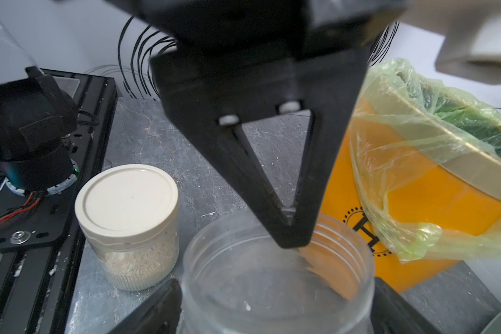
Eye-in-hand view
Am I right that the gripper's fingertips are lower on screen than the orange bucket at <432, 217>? Yes.
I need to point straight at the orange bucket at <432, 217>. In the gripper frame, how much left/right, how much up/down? 147 mm right, 34 mm down.
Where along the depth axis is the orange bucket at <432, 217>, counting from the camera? 192 mm.
